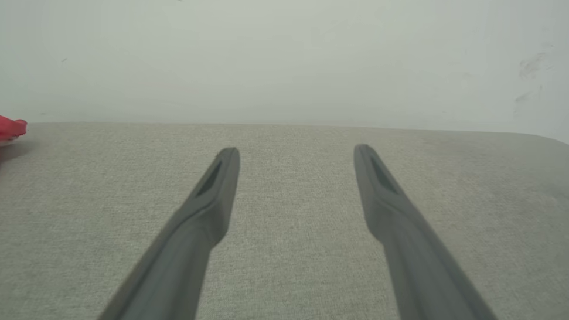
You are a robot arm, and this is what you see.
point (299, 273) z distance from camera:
23 cm
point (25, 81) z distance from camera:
53 cm
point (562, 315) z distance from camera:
21 cm
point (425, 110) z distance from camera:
68 cm
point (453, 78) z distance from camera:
65 cm
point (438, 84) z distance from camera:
65 cm
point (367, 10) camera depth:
54 cm
